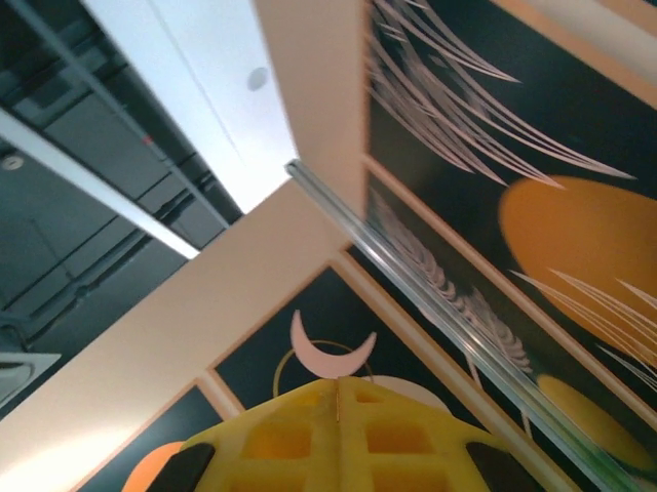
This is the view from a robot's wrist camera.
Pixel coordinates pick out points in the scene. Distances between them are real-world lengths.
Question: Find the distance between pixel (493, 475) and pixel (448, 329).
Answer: ~74.5cm.

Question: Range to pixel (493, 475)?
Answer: ~5.5cm.

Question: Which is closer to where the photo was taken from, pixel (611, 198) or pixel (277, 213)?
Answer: Pixel (611, 198).

